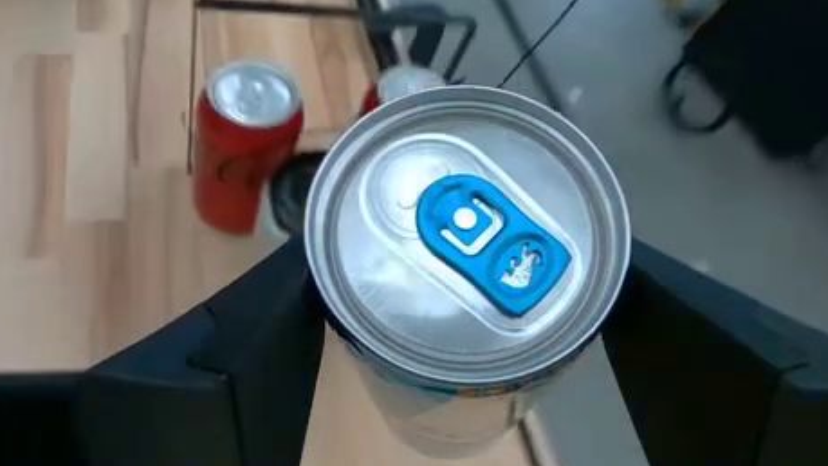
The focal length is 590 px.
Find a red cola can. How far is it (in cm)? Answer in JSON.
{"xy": [406, 76], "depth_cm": 40.0}
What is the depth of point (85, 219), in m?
0.444
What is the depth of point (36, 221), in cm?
43.2
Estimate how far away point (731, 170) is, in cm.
215.0
